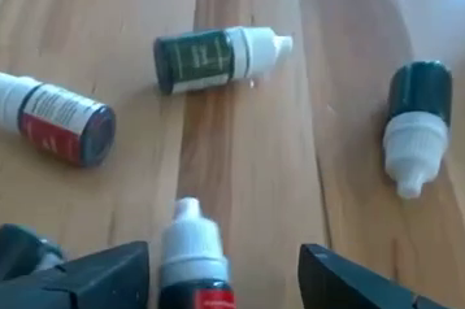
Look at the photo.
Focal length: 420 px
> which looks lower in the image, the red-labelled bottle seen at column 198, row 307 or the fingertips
the red-labelled bottle seen at column 198, row 307
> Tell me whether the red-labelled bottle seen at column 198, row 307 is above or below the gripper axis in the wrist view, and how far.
down 0.004 m
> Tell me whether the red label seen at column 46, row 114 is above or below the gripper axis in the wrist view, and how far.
up 0.033 m
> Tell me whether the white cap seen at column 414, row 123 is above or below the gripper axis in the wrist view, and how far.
up 0.029 m
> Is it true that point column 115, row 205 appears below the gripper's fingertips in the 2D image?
no
